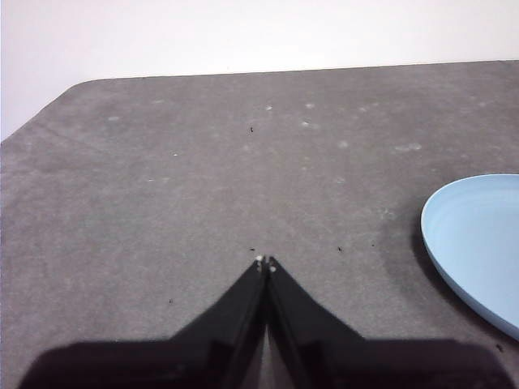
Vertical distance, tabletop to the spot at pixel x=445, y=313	0 millimetres
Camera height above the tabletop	212 millimetres
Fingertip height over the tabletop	115 millimetres
